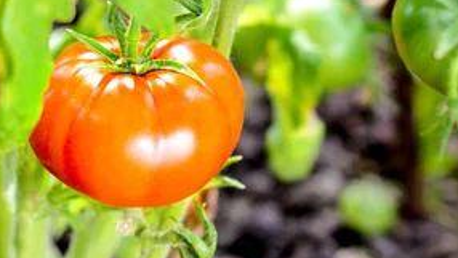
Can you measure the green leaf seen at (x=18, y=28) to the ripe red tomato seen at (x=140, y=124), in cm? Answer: 11.3 cm
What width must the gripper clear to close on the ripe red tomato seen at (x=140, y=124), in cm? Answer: 7.1 cm
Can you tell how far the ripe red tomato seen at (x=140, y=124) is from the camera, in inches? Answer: 24.8 in
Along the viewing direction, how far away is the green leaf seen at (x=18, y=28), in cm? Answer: 52.7 cm
